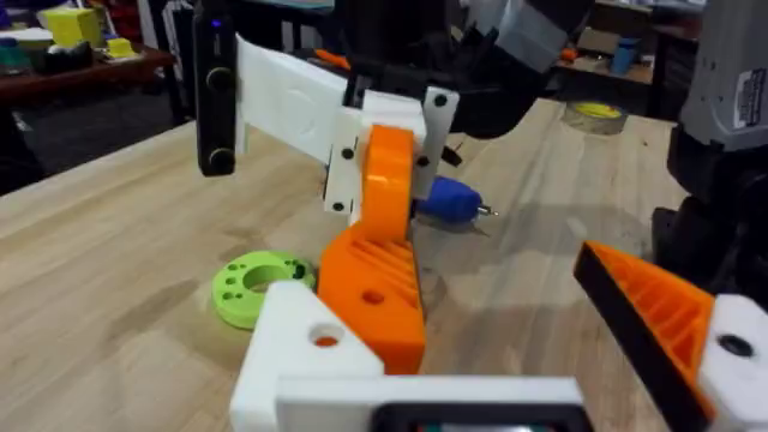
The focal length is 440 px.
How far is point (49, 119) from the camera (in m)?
2.94
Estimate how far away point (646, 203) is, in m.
0.57
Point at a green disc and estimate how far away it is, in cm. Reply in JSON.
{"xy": [262, 268], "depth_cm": 40.3}
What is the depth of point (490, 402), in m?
0.10
